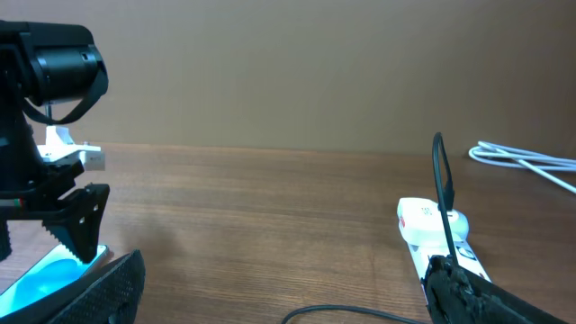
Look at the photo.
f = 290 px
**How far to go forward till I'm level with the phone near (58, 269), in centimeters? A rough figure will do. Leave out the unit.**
17

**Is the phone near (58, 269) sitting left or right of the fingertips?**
left

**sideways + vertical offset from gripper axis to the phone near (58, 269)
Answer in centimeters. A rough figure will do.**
left by 25 and down by 17

